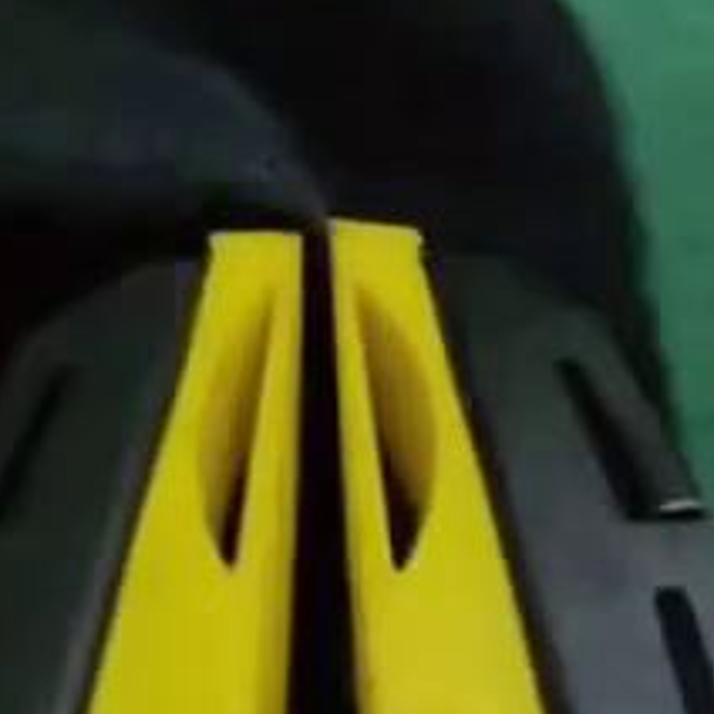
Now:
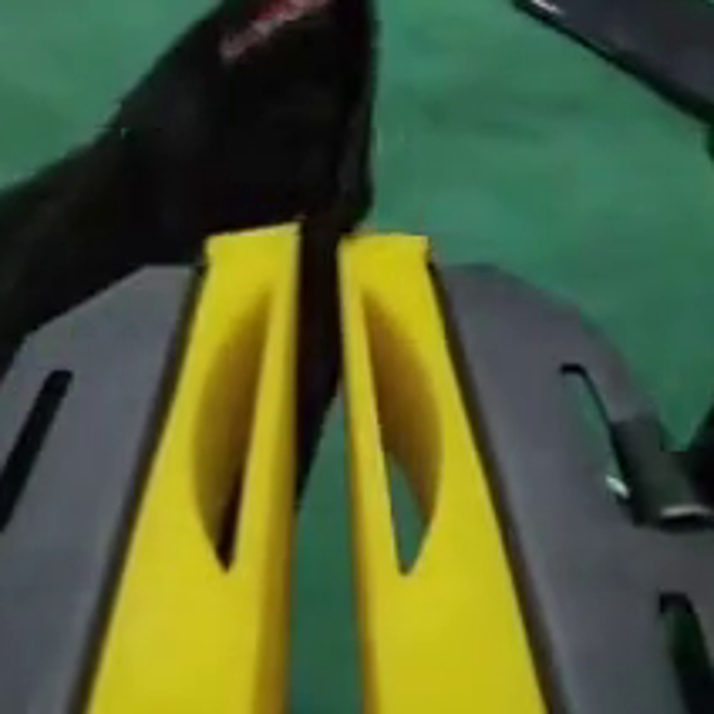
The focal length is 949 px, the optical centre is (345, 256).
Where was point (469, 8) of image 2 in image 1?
out of view
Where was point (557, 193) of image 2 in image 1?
out of view
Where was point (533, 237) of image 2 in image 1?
out of view
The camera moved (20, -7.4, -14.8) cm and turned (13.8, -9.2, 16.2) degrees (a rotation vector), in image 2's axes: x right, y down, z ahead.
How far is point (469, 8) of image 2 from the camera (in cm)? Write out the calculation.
Match in image 1: out of view, so can't triangulate
Estimated depth ≈ 60.7 cm
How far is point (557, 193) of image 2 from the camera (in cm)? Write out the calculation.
Match in image 1: out of view, so can't triangulate
Estimated depth ≈ 51.8 cm
